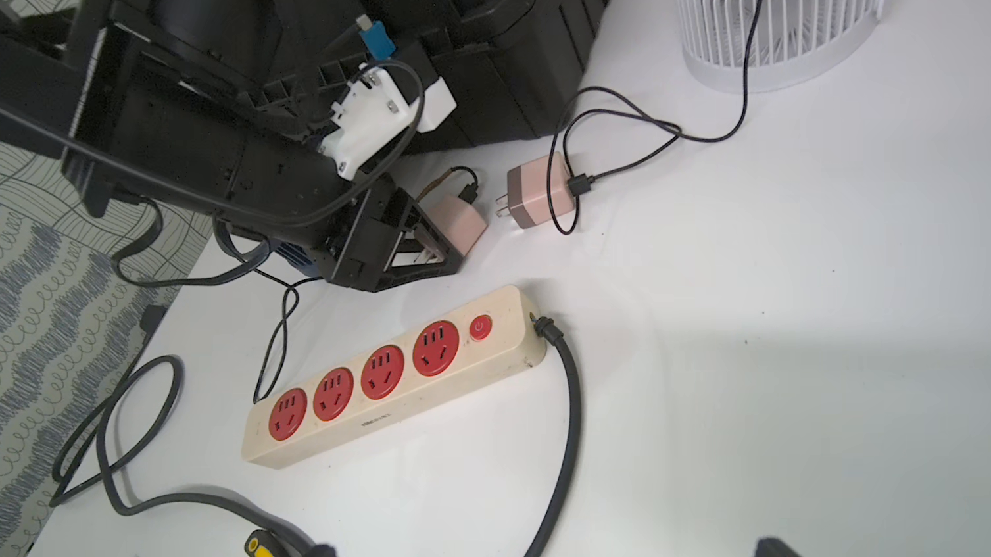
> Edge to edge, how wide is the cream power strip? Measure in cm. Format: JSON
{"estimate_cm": 5.2}
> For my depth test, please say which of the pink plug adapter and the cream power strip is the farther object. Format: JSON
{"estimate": "pink plug adapter"}
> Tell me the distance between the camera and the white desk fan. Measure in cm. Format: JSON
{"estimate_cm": 26.8}
